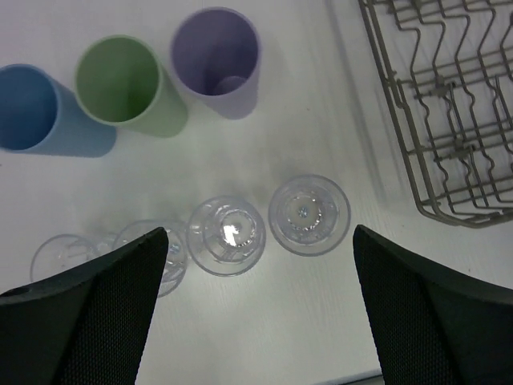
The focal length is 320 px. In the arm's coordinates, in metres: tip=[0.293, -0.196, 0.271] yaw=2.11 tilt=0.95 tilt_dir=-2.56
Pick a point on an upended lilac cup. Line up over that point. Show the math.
Upended lilac cup: at (216, 51)
Where the gripper would land: (270, 222)
Gap right in the image ≈ -0.056 m
Gap up in the image ≈ 0.190 m
Image right, in the arm's axes = (cos(yaw), sin(yaw)) = (cos(2.11), sin(2.11)) = (-0.513, 0.858)
Image up, in the arm's axes = (-sin(yaw), cos(yaw)) = (-0.858, -0.513)
Move = gap right × image right + gap up × image up = -0.056 × (-0.513, 0.858) + 0.190 × (-0.858, -0.513) = (-0.134, -0.146) m
Target = tip + move = (0.293, -0.196) + (-0.134, -0.146) = (0.159, -0.342) m
Distance to move = √((-0.134)² + (-0.146)²) = 0.198 m
Lined up to begin with (within 0.02 m)? 0.198 ≥ 0.02, so no
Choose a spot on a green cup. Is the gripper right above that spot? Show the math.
Green cup: at (125, 90)
Where the gripper would land: (270, 222)
Gap right in the image ≈ -0.166 m
Gap up in the image ≈ 0.154 m
Image right, in the arm's axes = (cos(yaw), sin(yaw)) = (cos(2.11), sin(2.11)) = (-0.513, 0.858)
Image up, in the arm's axes = (-sin(yaw), cos(yaw)) = (-0.858, -0.513)
Move = gap right × image right + gap up × image up = -0.166 × (-0.513, 0.858) + 0.154 × (-0.858, -0.513) = (-0.047, -0.221) m
Target = tip + move = (0.293, -0.196) + (-0.047, -0.221) = (0.246, -0.417) m
Distance to move = √((-0.047)² + (-0.221)²) = 0.226 m
Lined up (within 0.02 m)? 0.226 ≥ 0.02, so no
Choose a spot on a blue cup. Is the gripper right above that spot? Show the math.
Blue cup: at (43, 120)
Where the gripper would land: (270, 222)
Gap right in the image ≈ -0.268 m
Gap up in the image ≈ 0.122 m
Image right, in the arm's axes = (cos(yaw), sin(yaw)) = (cos(2.11), sin(2.11)) = (-0.513, 0.858)
Image up, in the arm's axes = (-sin(yaw), cos(yaw)) = (-0.858, -0.513)
Move = gap right × image right + gap up × image up = -0.268 × (-0.513, 0.858) + 0.122 × (-0.858, -0.513) = (0.033, -0.293) m
Target = tip + move = (0.293, -0.196) + (0.033, -0.293) = (0.326, -0.489) m
Distance to move = √(0.033² + (-0.293)²) = 0.295 m
Lined up (within 0.02 m)? 0.295 ≥ 0.02, so no
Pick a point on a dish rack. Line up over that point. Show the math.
Dish rack: at (442, 52)
Where the gripper would land: (270, 222)
Gap right in the image ≈ 0.224 m
Gap up in the image ≈ 0.218 m
Image right, in the arm's axes = (cos(yaw), sin(yaw)) = (cos(2.11), sin(2.11)) = (-0.513, 0.858)
Image up, in the arm's axes = (-sin(yaw), cos(yaw)) = (-0.858, -0.513)
Move = gap right × image right + gap up × image up = 0.224 × (-0.513, 0.858) + 0.218 × (-0.858, -0.513) = (-0.302, 0.080) m
Target = tip + move = (0.293, -0.196) + (-0.302, 0.080) = (-0.009, -0.116) m
Distance to move = √((-0.302)² + 0.080²) = 0.312 m
Lined up to begin with (within 0.02 m)? 0.312 ≥ 0.02, so no
